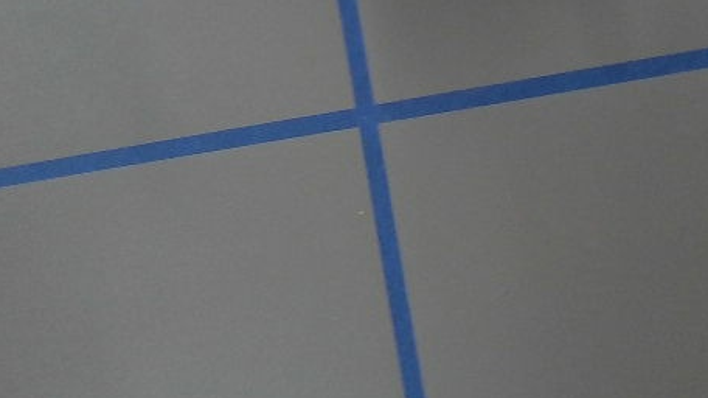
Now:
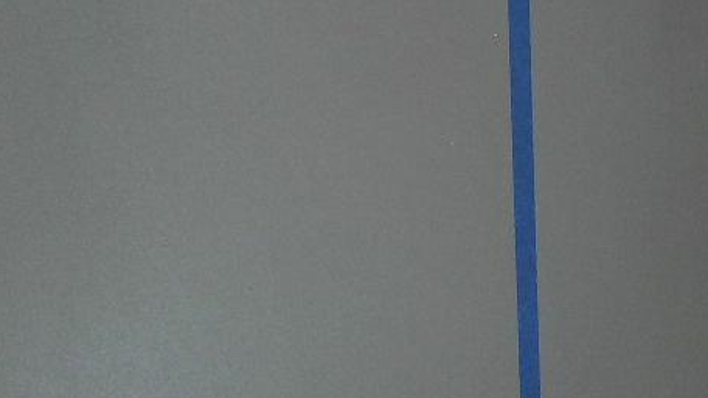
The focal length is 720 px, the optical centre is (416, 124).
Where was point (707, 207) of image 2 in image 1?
[579, 354]
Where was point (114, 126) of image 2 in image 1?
[25, 337]
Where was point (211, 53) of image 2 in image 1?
[108, 260]
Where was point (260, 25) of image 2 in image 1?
[149, 229]
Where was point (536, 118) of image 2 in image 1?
[407, 286]
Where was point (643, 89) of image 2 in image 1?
[501, 247]
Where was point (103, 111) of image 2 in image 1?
[15, 324]
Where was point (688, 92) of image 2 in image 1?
[543, 245]
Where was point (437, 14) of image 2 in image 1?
[305, 201]
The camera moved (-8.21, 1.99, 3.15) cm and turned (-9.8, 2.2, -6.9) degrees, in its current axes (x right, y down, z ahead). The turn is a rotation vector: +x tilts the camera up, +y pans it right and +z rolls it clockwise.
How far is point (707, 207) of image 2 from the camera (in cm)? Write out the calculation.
Match in image 1: (579, 354)
Lens distortion: small
Without the rotation = (579, 354) rotated by (9.8, -2.2, 6.9) degrees = (524, 238)
Shift in x = 524 - 707 = -183 px
Pixels from centre = 524 - 416 = 108 px
Depth = (focal length * move right - pixels from centre * move ahead) / shift = (720 * (-8.21) - 108 * 3.15) / (-183) = (-5911.2 - 340.2) / (-183) = -6251.4 / (-183) = 34.2 cm
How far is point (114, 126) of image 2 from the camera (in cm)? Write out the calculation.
Match in image 1: (25, 337)
Lens distortion: small
Without the rotation = (25, 337) rotated by (9.8, -2.2, 6.9) degrees = (-15, 163)
Shift in x = -15 - 114 = -129 px
Pixels from centre = -15 - 416 = -431 px
Depth = (focal length * move right - pixels from centre * move ahead) / shift = (720 * (-8.21) - (-431) * 3.15) / (-129) = (-5911.2 - (-1357.65)) / (-129) = -4553.55 / (-129) = 35.3 cm
